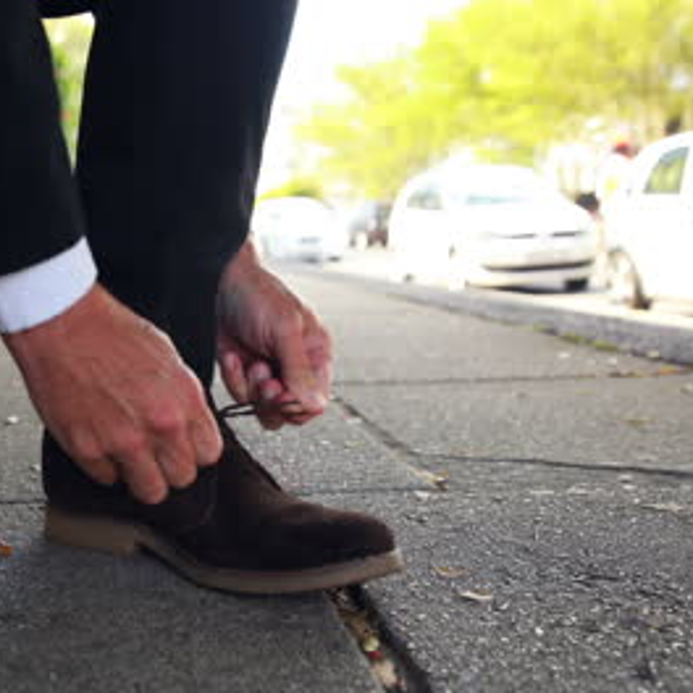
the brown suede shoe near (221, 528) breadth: 126 mm
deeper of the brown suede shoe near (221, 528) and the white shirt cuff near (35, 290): the brown suede shoe
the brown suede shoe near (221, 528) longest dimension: 291 mm
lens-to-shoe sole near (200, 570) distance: 1150 mm
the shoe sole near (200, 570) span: 306 mm
